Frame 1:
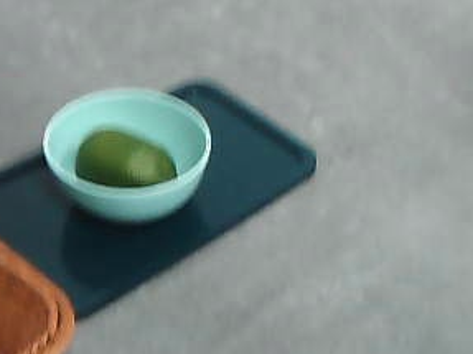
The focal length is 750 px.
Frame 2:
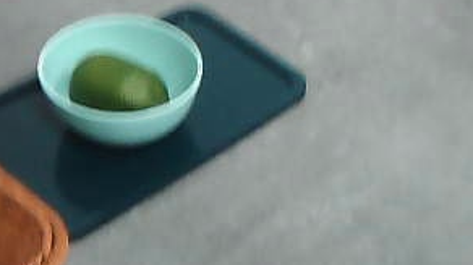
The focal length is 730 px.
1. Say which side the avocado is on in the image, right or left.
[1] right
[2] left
[2] left
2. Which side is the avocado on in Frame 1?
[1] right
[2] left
[2] left
